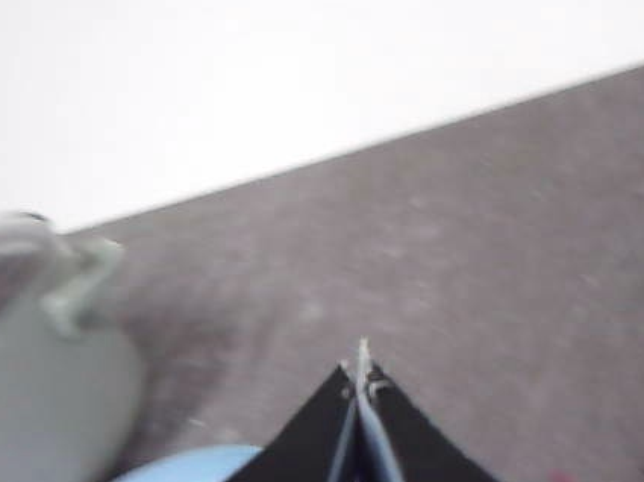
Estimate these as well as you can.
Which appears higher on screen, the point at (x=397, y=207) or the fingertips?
the point at (x=397, y=207)
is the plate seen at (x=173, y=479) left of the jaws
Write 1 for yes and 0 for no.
1
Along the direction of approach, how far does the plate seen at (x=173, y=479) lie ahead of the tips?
about 0.188 meters
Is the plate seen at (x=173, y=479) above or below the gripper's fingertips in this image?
below
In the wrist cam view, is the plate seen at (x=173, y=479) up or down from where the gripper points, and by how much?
down: 0.181 meters
